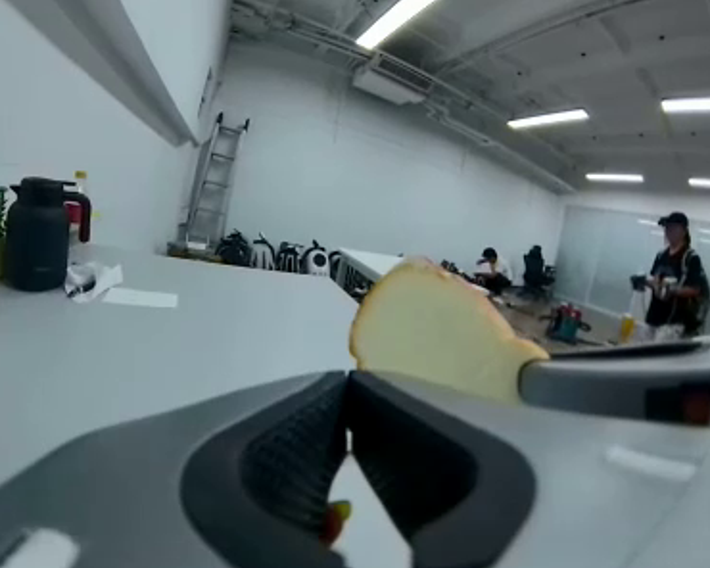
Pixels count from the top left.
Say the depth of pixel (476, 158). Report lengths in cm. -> ~434.0 cm
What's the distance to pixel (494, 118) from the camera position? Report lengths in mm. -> ~4044 mm
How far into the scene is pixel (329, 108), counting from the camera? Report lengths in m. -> ~3.185 m
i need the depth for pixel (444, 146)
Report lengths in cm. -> ~403.4 cm
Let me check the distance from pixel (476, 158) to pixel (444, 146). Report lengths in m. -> ~0.729 m
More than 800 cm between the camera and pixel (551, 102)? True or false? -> false
